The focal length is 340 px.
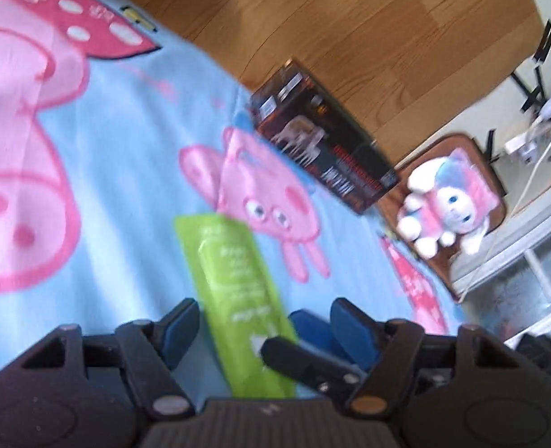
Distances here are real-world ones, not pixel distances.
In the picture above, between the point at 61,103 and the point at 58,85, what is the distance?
0.059 feet

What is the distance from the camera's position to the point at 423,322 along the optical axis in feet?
1.342

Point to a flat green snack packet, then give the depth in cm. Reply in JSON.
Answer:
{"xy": [232, 273], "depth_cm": 18.2}

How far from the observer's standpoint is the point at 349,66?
0.499 meters

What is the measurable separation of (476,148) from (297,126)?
45.9 centimetres

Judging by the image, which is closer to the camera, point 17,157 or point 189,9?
point 17,157

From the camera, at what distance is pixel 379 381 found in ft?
0.220

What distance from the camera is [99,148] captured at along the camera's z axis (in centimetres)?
16.4

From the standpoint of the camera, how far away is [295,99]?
0.338 meters

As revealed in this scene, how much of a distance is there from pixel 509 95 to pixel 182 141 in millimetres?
645

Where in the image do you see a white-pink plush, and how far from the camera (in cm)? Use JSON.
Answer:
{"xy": [446, 205], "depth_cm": 55.3}

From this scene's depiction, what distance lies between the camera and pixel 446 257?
0.794m

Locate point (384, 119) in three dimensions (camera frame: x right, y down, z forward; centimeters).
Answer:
(19.8, -19.0, 56.8)

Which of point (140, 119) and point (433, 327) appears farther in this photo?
point (433, 327)

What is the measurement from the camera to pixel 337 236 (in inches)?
13.78

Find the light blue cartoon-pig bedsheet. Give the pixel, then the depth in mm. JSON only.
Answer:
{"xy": [117, 169], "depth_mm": 168}

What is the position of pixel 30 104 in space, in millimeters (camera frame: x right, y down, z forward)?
(-132, -65, 137)

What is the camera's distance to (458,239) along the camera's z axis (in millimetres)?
620

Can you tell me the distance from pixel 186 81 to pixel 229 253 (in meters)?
0.207
